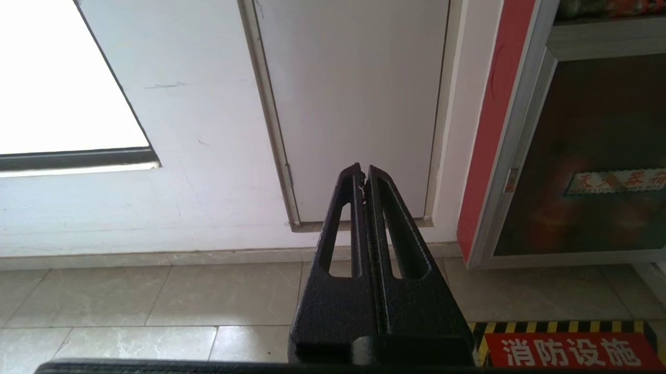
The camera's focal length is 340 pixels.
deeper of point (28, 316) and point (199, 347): point (28, 316)
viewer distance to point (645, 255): 1.14 m
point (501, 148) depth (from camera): 0.89 m
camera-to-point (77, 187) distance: 1.32 m
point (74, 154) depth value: 1.28 m
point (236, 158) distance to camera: 1.18 m
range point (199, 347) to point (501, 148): 1.25 m
